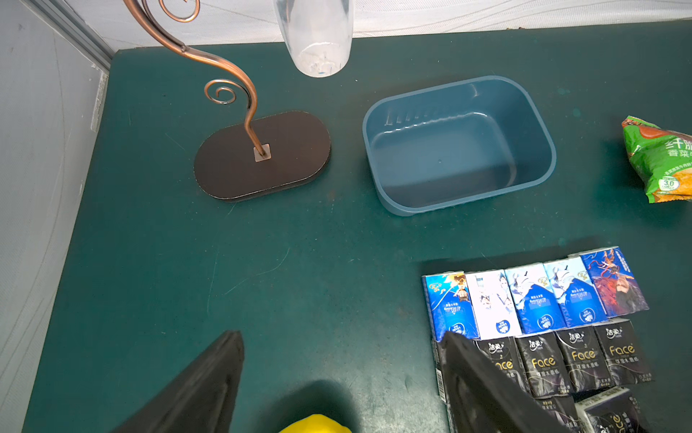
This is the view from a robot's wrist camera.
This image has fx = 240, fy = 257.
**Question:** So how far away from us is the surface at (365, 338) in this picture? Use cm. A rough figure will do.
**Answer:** 32

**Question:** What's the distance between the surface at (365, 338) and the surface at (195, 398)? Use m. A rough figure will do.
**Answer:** 0.29

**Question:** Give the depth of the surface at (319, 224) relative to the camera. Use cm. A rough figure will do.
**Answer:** 36

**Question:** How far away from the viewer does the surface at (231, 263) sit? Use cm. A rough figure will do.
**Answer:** 35

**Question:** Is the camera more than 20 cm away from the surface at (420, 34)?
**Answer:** yes

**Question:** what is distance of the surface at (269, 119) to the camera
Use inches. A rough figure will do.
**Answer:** 16

